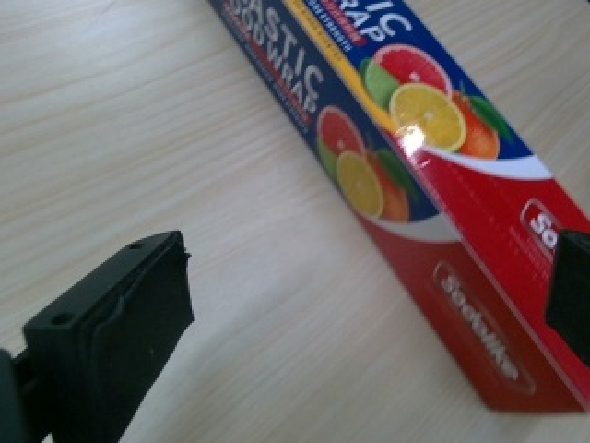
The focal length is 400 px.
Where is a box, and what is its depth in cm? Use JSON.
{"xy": [461, 207], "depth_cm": 14.1}
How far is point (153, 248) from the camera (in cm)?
8.3
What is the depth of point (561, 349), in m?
0.126
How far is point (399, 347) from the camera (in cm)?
16.6
